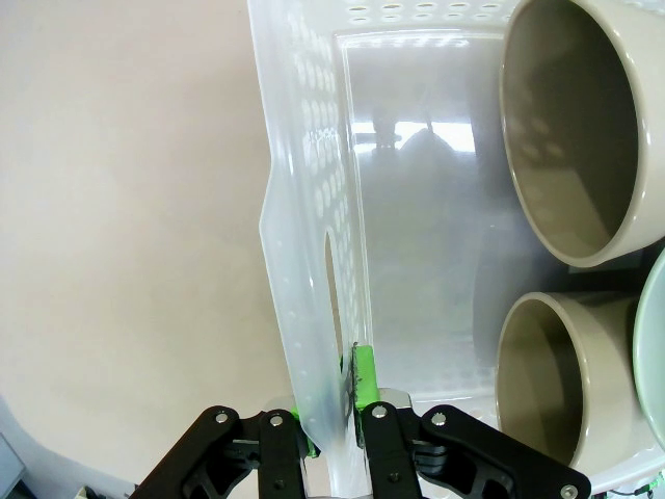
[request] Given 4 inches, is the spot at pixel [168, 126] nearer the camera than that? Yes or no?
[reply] no
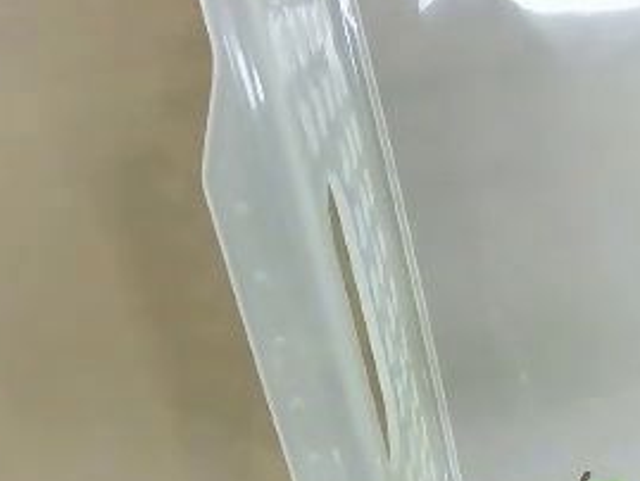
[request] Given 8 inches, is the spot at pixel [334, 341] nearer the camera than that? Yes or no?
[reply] yes
